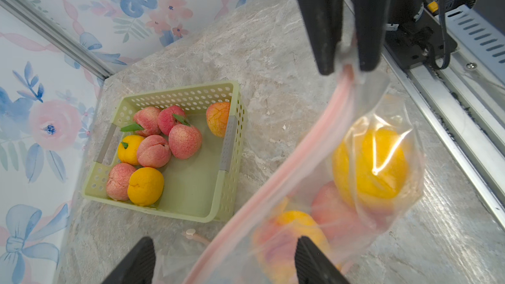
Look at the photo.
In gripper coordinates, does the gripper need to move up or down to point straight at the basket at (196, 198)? down
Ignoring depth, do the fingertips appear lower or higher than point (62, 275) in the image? higher
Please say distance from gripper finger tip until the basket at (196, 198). ~0.303 m
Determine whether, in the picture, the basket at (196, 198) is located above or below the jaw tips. above
